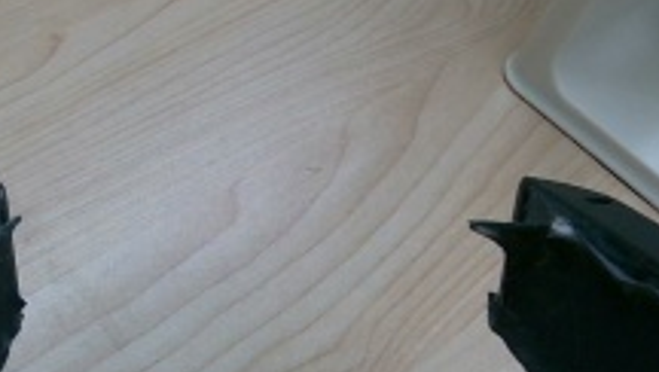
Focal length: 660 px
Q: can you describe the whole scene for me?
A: the view is mostly a light wood surface with wavy grain running across it. two black gripper fingers poke in from the left and right edges, with nothing held between them. a pale object with a rounded corner and a raised rim, maybe a tray, is partly visible at the top right.
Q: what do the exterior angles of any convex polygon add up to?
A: they always add up to 360 degrees, taking one at each corner.
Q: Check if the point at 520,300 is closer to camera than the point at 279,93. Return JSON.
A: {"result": true}
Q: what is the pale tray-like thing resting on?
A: the wooden surface
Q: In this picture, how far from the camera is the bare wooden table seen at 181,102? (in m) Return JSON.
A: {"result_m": 0.249}
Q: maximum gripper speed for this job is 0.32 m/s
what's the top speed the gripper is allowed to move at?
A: 0.32 m/s
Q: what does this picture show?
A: a light wooden surface seen from a gripper camera, with dark gripper fingers at the sides and part of a pale tray-like object in the top right corner.
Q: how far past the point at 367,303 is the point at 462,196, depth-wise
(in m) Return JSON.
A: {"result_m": 0.034}
